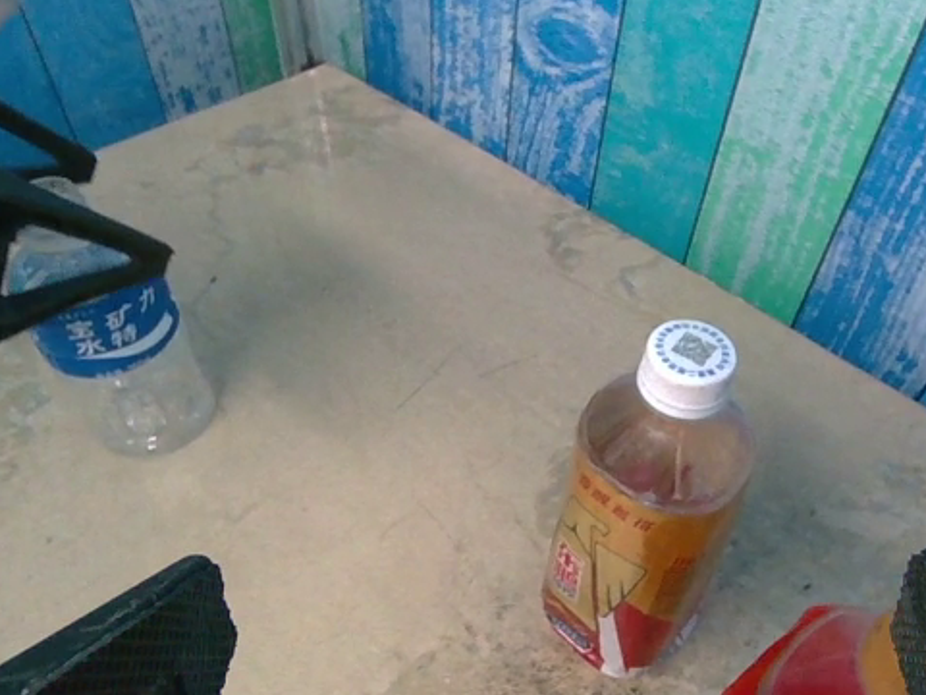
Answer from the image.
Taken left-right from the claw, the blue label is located 207 mm to the left.
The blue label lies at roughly 345 mm from the camera.
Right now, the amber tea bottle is 163 mm from the gripper tips.
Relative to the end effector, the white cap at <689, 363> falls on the right.
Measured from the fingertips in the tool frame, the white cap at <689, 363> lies 41 mm to the right, 45 mm down and 138 mm forward.
